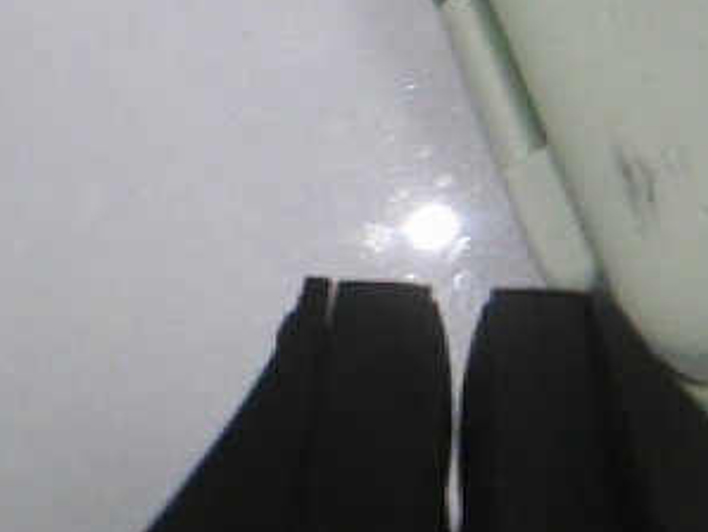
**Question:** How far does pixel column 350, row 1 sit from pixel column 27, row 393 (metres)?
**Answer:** 0.212 m

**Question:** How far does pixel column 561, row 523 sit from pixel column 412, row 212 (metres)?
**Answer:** 0.388 m

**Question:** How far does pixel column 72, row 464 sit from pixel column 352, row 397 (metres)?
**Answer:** 0.399 m

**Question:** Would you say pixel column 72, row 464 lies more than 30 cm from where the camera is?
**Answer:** yes

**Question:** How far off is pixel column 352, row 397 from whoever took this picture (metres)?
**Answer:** 0.098 m

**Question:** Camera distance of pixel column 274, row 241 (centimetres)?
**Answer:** 48.7 cm

